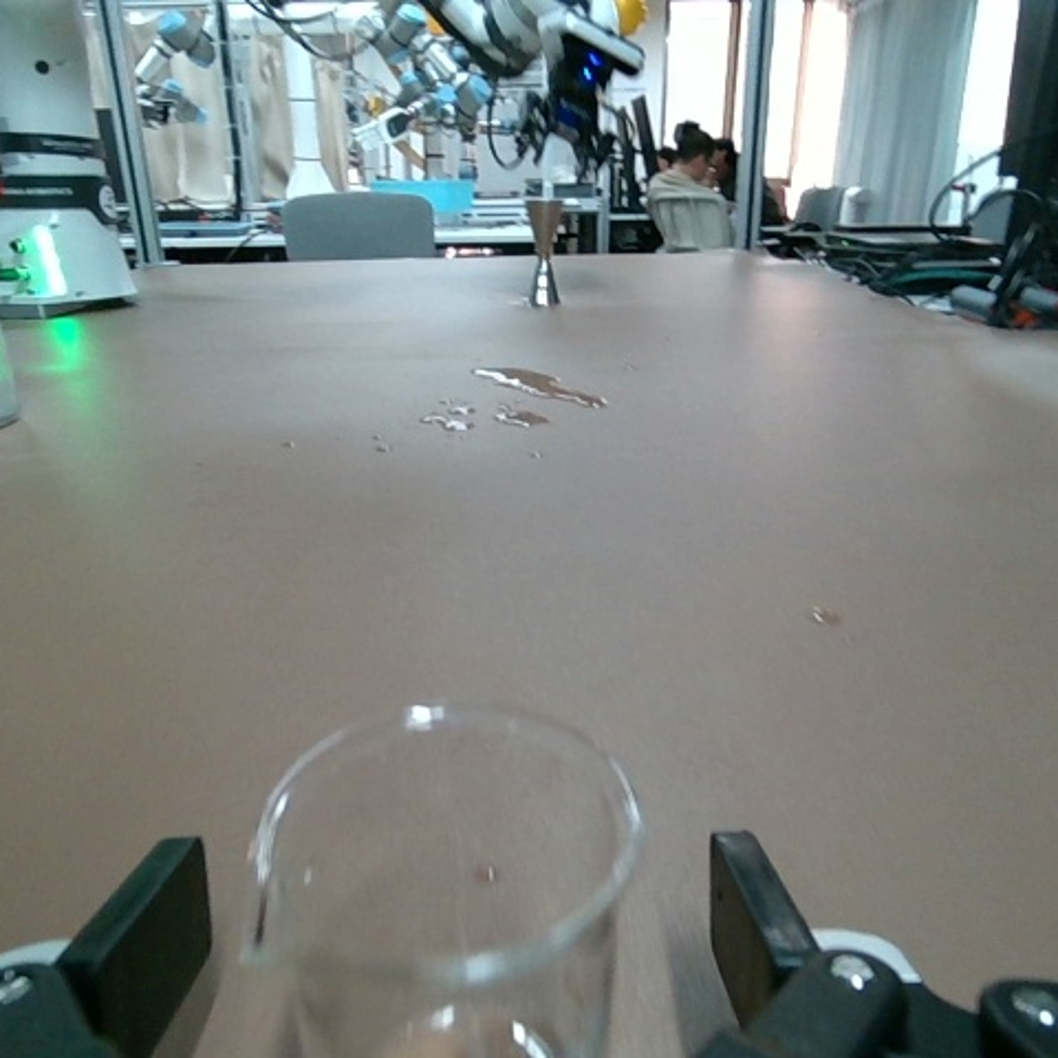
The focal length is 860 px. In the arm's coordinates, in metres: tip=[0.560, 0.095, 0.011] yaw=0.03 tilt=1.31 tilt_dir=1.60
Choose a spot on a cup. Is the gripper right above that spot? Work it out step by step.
Cup: pixel (441, 858)
Going straight down, the gripper lands at: (464, 919)
Error right in the picture: about -0.006 m
Error up in the picture: about 0.017 m
Picture right, in the arm's axes = (cos(yaw), sin(yaw)) = (cos(0.03), sin(0.03)) = (1.000, 0.030)
Picture up, in the arm's axes = (-sin(yaw), cos(yaw)) = (-0.030, 1.000)
Move = error right * picture right + error up * picture up = -0.006 * (1.000, 0.030) + 0.017 * (-0.030, 1.000) = (-0.007, 0.017) m
New position = tip + move = (0.560, 0.095) + (-0.007, 0.017) = (0.553, 0.112) m
Distance to move = sqrt((-0.007)^2 + 0.017^2) = 0.018 m
Lined up (within 0.02 m)? 0.018 < 0.02, so yes
